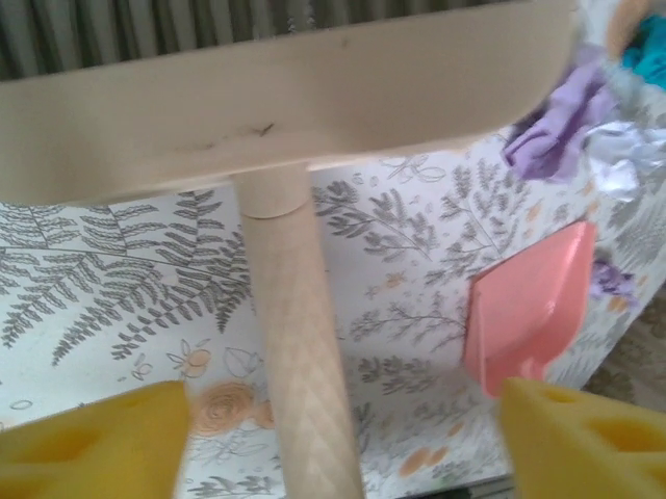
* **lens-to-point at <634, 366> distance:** 24.8 inches
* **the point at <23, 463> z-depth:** 2.4 inches
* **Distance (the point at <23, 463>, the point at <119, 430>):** 0.5 inches
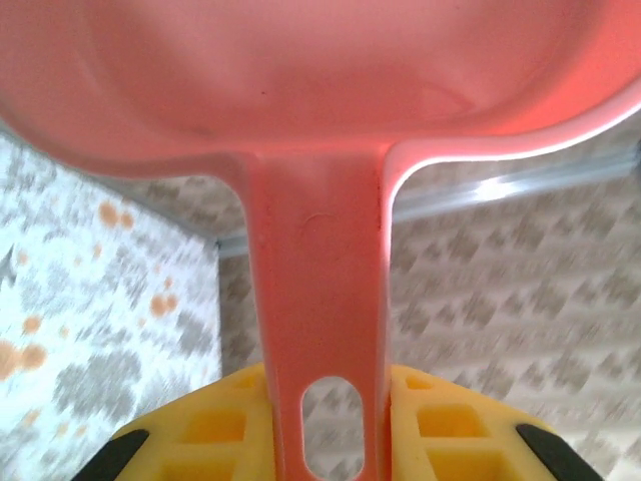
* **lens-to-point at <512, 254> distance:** 32.4 inches
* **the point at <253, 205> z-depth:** 2.7 inches
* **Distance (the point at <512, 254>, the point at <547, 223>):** 3.9 inches
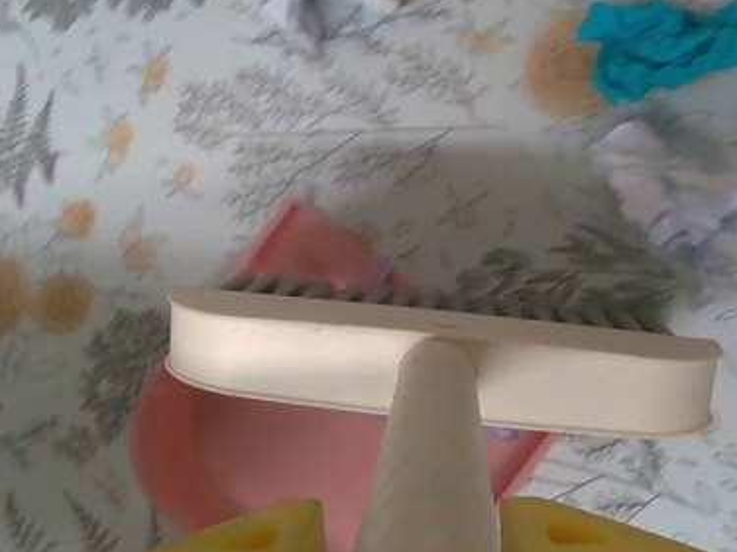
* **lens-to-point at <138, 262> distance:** 13.9 inches
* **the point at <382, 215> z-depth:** 12.7 inches
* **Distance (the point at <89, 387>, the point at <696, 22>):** 11.7 inches
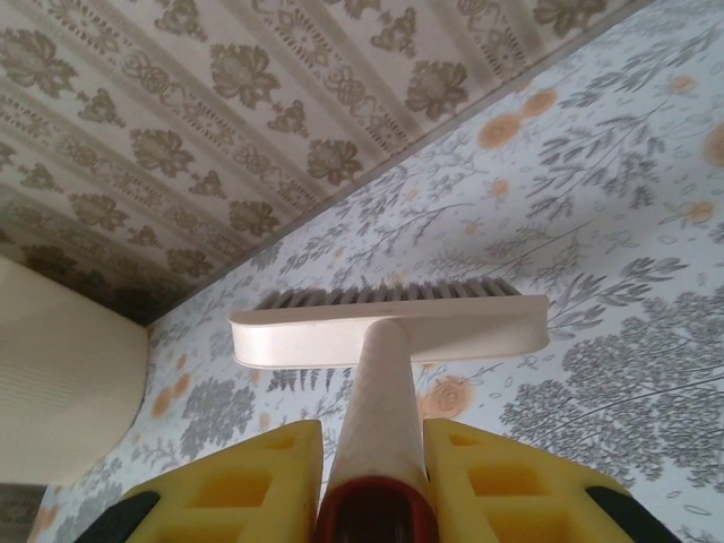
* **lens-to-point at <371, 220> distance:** 18.0 inches
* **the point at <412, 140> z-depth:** 19.7 inches
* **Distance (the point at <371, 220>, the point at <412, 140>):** 4.5 inches
